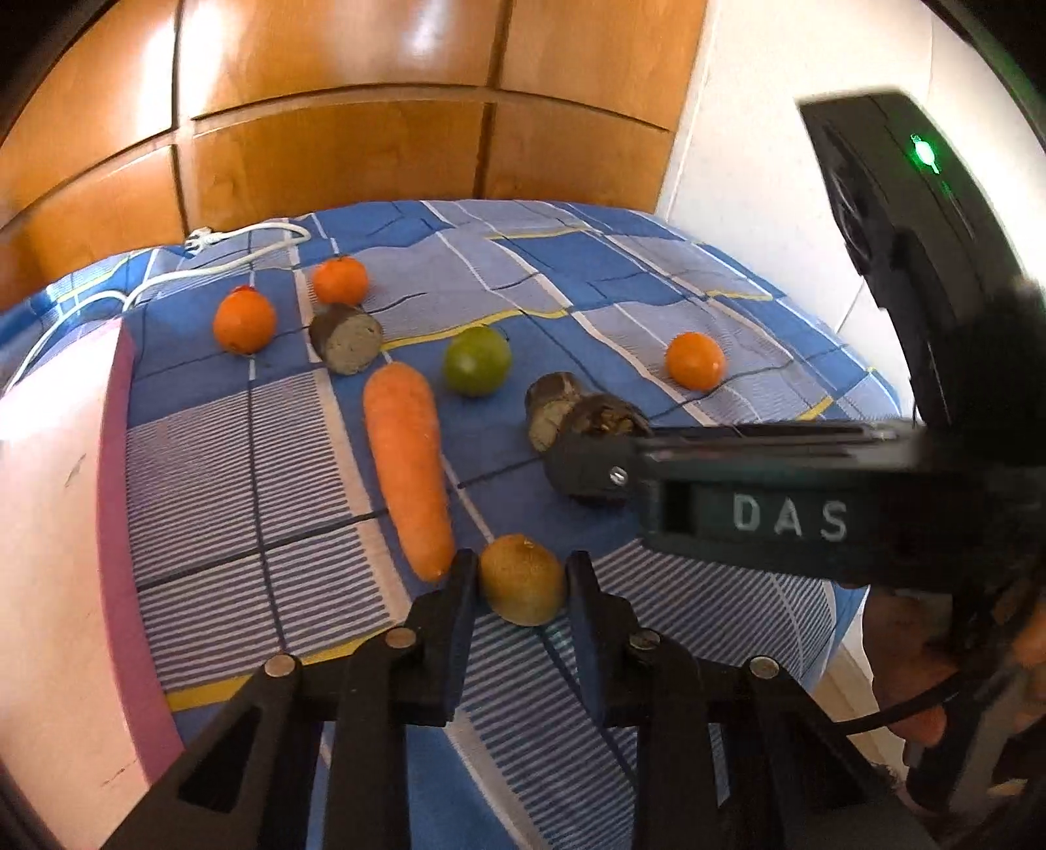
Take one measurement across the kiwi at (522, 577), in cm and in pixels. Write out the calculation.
True size ≈ 2.8 cm
Edge pixels: (522, 534), (522, 626)
Size in pixels = 626 - 534 = 92 px
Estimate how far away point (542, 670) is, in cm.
10.8
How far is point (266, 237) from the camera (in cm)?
28.9
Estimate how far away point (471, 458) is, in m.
0.162
